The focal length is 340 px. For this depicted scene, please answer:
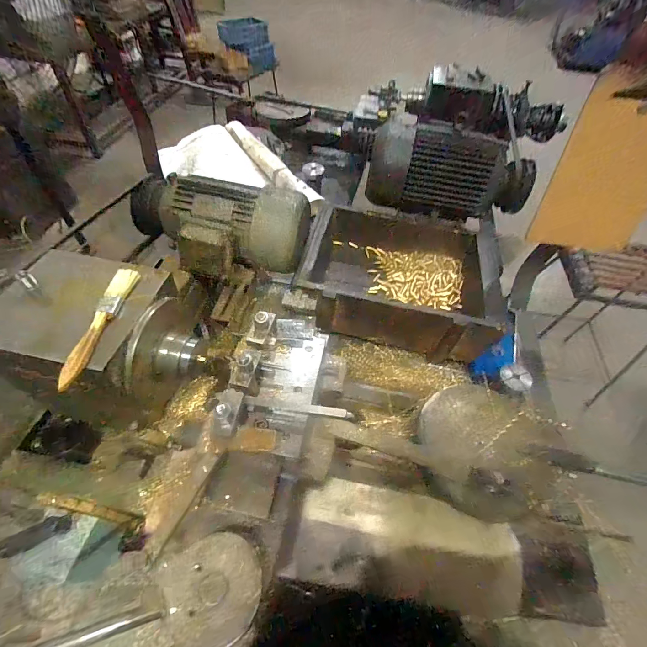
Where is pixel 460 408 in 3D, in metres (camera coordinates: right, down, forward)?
(0.207, 0.129, 0.512)

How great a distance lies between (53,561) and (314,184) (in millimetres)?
1023

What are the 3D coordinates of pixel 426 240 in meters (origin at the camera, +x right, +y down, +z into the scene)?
(0.258, -0.210, 0.850)

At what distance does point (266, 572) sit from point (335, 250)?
69.6 centimetres

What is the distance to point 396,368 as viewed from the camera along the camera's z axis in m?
0.70

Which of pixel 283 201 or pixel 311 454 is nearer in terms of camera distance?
pixel 311 454

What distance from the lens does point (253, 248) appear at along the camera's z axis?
66.3cm

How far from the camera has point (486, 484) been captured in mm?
451

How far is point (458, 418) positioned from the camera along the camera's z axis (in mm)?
504

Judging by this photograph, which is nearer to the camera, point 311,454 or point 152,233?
point 311,454

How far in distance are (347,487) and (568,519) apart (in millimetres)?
377

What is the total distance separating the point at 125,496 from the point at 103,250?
153.6 centimetres

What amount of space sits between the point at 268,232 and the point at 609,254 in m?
1.24

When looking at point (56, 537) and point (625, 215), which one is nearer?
point (56, 537)

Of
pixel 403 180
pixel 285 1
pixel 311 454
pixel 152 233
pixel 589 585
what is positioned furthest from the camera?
pixel 285 1

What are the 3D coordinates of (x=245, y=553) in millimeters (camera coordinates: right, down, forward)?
(-85, 249, 367)

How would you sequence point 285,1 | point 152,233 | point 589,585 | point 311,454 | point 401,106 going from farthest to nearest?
point 285,1 > point 401,106 > point 152,233 > point 589,585 > point 311,454

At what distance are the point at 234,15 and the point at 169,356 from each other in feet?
7.24

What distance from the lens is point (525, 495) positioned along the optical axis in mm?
448

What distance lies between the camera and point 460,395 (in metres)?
0.52

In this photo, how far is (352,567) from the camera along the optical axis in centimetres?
50.2

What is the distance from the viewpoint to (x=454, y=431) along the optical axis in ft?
1.61

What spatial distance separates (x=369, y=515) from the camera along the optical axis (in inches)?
20.36
